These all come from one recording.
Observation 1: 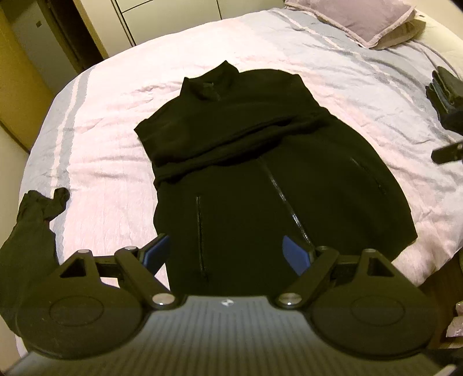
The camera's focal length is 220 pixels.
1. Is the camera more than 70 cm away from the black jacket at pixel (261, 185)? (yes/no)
No
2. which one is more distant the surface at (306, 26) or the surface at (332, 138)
The surface at (306, 26)
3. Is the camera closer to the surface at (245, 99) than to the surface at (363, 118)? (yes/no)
No
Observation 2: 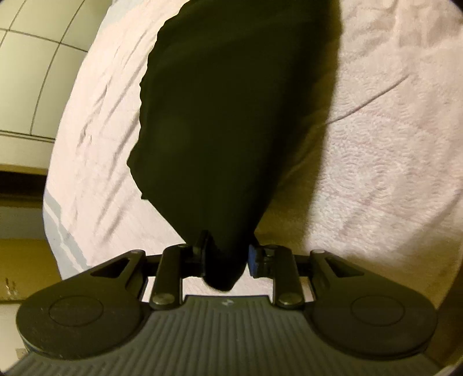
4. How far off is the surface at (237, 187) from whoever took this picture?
17.5 cm
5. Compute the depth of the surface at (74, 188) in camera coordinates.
62.1 cm
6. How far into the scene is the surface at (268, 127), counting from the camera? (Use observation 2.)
16.7 cm
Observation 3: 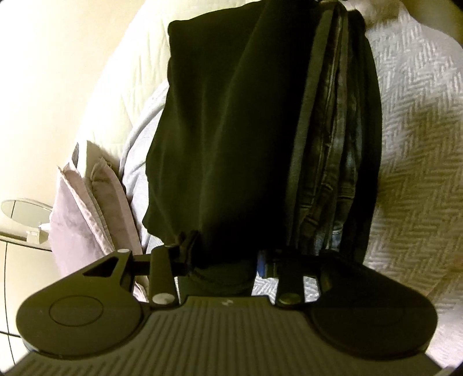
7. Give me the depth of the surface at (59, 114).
56.5 cm
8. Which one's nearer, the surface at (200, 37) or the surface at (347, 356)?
The surface at (347, 356)
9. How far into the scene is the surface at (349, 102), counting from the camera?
17.2 cm
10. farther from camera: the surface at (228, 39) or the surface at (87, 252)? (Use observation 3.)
The surface at (87, 252)
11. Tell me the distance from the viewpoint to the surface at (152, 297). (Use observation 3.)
6.2 cm
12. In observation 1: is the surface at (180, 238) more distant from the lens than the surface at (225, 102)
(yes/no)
No
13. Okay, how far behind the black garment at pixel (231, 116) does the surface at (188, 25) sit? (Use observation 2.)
7.4 cm
